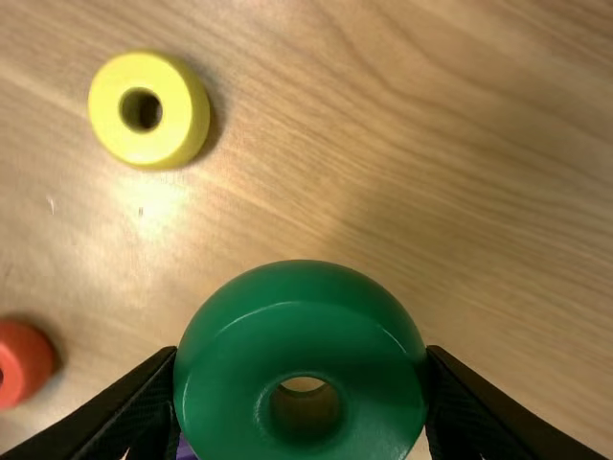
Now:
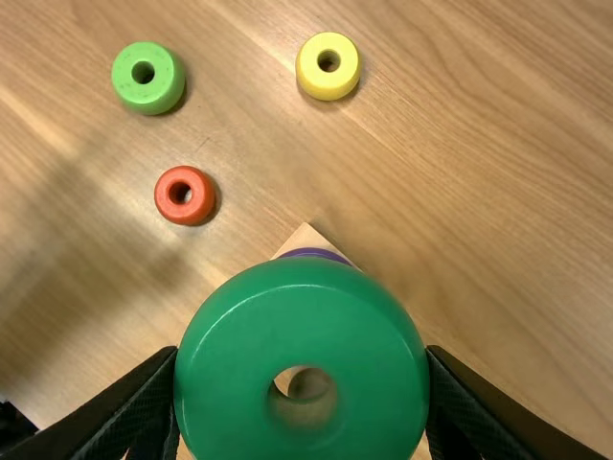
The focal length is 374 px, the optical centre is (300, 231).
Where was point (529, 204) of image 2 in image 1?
[530, 261]
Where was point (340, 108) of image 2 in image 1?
[197, 173]
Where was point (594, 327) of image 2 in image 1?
out of view
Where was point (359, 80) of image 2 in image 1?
[214, 120]
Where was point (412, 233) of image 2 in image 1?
hidden
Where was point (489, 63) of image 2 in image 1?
[436, 32]
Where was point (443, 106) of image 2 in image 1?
[368, 130]
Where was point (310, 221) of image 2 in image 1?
hidden
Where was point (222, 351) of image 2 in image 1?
moved
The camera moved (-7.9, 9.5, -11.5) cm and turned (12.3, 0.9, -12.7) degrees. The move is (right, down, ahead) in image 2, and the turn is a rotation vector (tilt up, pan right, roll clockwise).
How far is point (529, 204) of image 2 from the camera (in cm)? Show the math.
In image 1: (530, 261)
Lens distortion: small
With the camera's turn undone = (530, 261) rotated by (-12.3, -0.9, 12.7) degrees = (513, 396)
Disparity in y = 396 − 204 = 192 px
Pixels from centre = 396 − 231 = 165 px
Depth = (focal length × move down − pixels from centre × move ahead) / disparity = (374 × 9.5 − 165 × (-11.5)) / 192 = (3553 − (-1897.5)) / 192 = 5450.5 / 192 = 28.4 cm
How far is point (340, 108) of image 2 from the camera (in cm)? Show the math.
In image 1: (197, 173)
Lens distortion: small
With the camera's turn undone = (197, 173) rotated by (-12.3, -0.9, 12.7) degrees = (199, 231)
Disparity in x = 199 − 340 = -141 px
Pixels from centre = 199 − 300 = -101 px
Depth = (focal length × move right − pixels from centre × move ahead) / disparity = (374 × (-7.9) − (-101) × (-11.5)) / (-141) = (-2954.6 − 1161.5) / (-141) = -4116.1 / (-141) = 29.2 cm
